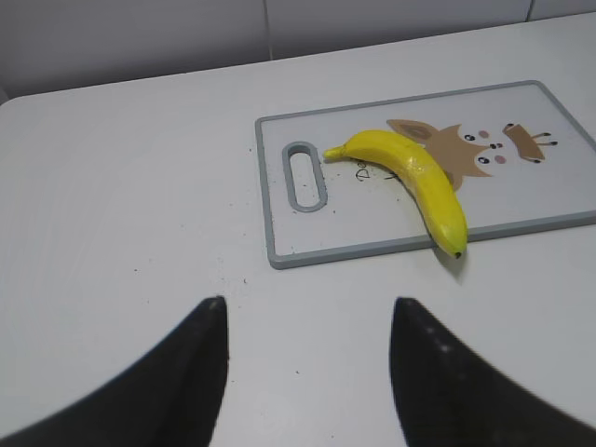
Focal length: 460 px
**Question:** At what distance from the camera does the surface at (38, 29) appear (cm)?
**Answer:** Maybe 62.6 centimeters.

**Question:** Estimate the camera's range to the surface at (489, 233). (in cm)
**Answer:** Roughly 43.6 centimeters from the viewpoint.

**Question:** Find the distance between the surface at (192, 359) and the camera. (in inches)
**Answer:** Maybe 3.5 inches.

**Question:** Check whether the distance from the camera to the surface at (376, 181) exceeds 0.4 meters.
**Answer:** yes

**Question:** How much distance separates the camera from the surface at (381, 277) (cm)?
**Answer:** It's 41.5 centimeters away.

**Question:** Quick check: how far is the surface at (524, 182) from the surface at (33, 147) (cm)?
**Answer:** About 57.5 centimeters apart.

